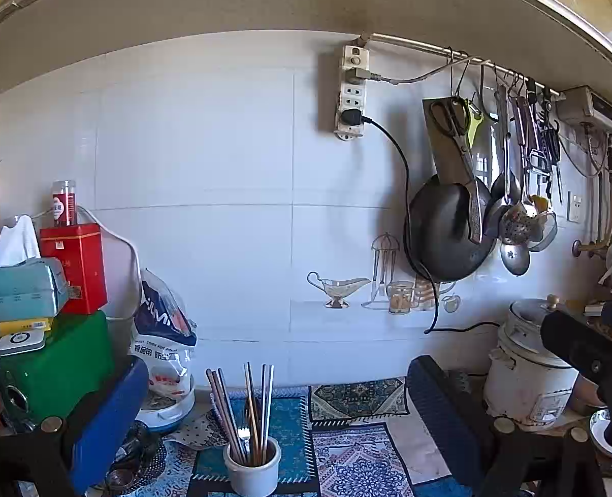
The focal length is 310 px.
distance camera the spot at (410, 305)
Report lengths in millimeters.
approx. 668 mm
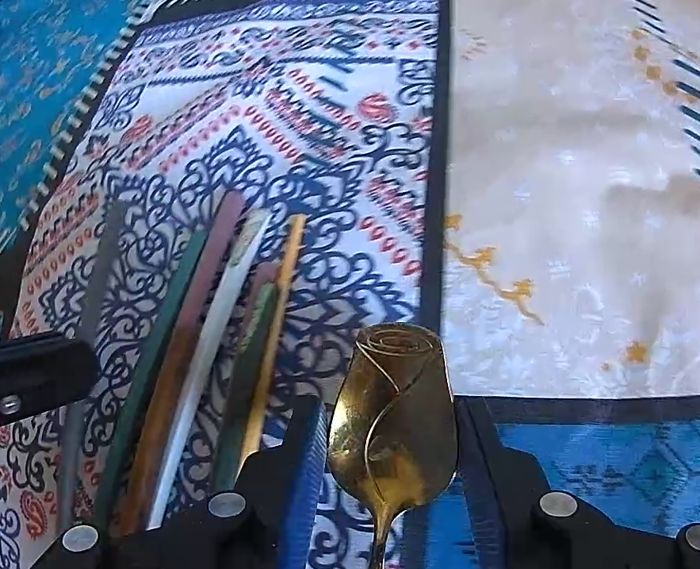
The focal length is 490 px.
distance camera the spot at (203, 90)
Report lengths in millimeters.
approx. 199 mm
